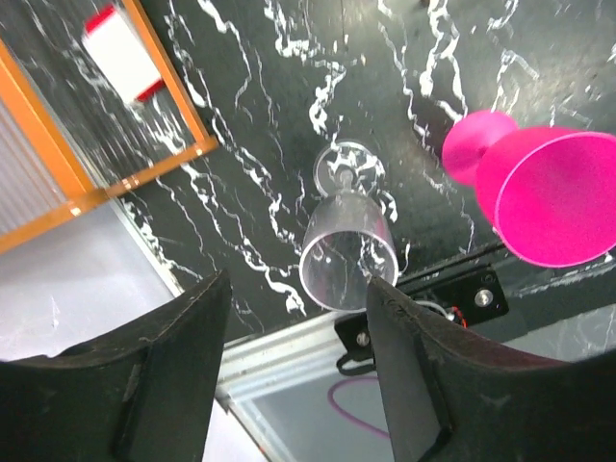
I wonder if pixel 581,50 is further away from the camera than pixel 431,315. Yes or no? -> Yes
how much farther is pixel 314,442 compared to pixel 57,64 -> 7 inches
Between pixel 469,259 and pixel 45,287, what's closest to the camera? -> Pixel 45,287
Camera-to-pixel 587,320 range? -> 17 inches
